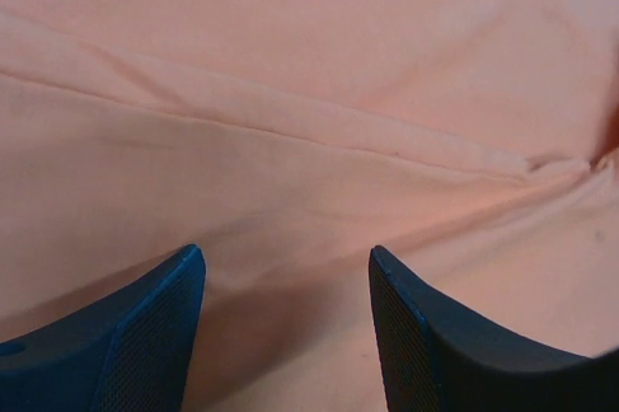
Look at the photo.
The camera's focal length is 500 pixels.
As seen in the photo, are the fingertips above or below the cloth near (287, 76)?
Below
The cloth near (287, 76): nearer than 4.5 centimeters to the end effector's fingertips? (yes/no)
No
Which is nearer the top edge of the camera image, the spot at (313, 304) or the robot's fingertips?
The robot's fingertips
